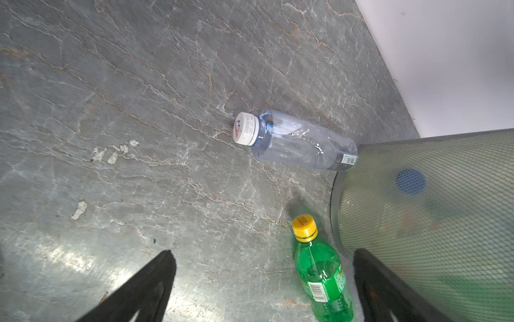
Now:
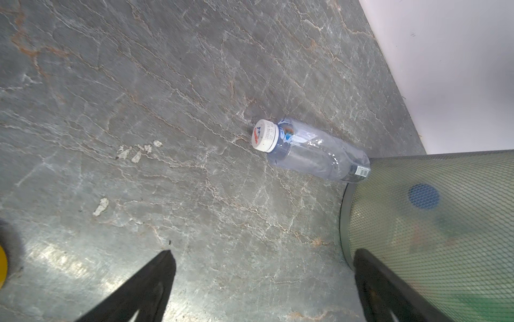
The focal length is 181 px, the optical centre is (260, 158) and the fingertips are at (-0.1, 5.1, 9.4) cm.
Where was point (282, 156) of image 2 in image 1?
[264, 149]
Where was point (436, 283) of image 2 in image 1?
[420, 267]
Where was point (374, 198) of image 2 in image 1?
[362, 186]
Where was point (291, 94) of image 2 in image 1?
[274, 83]
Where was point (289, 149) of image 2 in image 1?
[270, 141]
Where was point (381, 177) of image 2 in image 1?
[370, 164]
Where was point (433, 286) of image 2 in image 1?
[418, 270]
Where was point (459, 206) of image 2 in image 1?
[443, 190]
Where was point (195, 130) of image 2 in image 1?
[173, 127]
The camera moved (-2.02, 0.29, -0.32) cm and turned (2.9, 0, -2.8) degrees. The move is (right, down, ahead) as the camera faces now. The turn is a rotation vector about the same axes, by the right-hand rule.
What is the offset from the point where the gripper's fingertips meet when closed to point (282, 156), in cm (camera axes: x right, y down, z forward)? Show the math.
Match in image 1: (264, 149)
Lens distortion: small
With the camera's turn undone = (264, 149) rotated by (-2.9, 0, 2.8) degrees = (264, 158)
Shift in x = 264 - 282 = -18 px
Pixels from centre = 264 - 260 = 4 px
Depth = (focal length * move right - pixels from centre * move ahead) / shift = (181 * (-2.02) - 4 * (-0.32)) / (-18) = (-365.62 - (-1.28)) / (-18) = -364.34 / (-18) = 20.2 cm
Right of the camera = (x - centre x) * depth / focal length = (282 - 260) * 20.2 / 181 = 2.5 cm
Down from the camera = (y - centre y) * depth / focal length = (156 - 158) * 20.2 / 181 = -0.2 cm
Offset = (right, down, depth) - fingertips = (2.5, -0.2, 20.2) - (-0.1, 5.1, 9.4) = (2.6, -5.3, 10.8) cm
Between the fingers? no
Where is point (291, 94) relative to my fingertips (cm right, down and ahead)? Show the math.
Match in image 1: (274, 83)
Lens distortion: small
With the camera's turn undone = (274, 83) rotated by (-2.9, 0, 2.8) degrees = (277, 94)
Shift in x = 277 - 291 = -14 px
Pixels from centre = 277 - 260 = 17 px
Depth = (focal length * move right - pixels from centre * move ahead) / shift = (181 * (-2.02) - 17 * (-0.32)) / (-14) = (-365.62 - (-5.44)) / (-14) = -360.18 / (-14) = 25.7 cm
Right of the camera ≈ 4.5 cm
Down from the camera ≈ -8.5 cm
Offset = (right, down, depth) - fingertips = (4.5, -8.5, 25.7) - (-0.1, 5.1, 9.4) = (4.6, -13.6, 16.3) cm
Between the fingers? no
